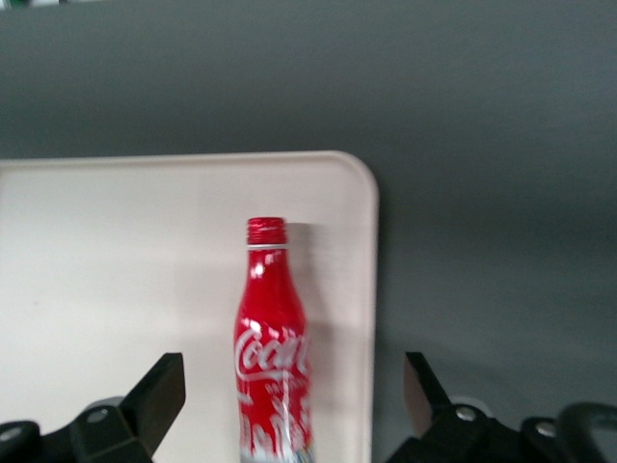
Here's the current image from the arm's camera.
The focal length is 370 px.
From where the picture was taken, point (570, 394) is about 9.9 inches away.
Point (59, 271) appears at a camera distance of 13.7 inches.
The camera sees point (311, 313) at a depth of 11.5 inches.
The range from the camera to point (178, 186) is 12.8 inches.
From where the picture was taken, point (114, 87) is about 13.7 inches away.
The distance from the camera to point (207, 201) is 12.5 inches.
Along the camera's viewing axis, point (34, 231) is 14.1 inches out.
